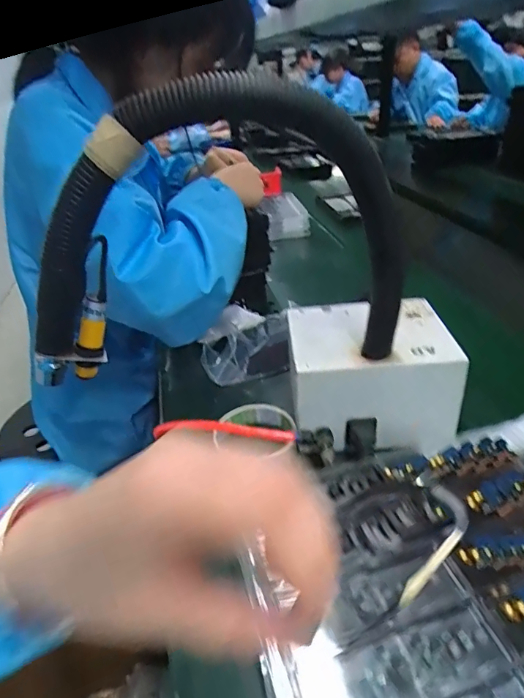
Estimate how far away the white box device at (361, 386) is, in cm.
48.4
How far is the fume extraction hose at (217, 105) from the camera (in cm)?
35.9
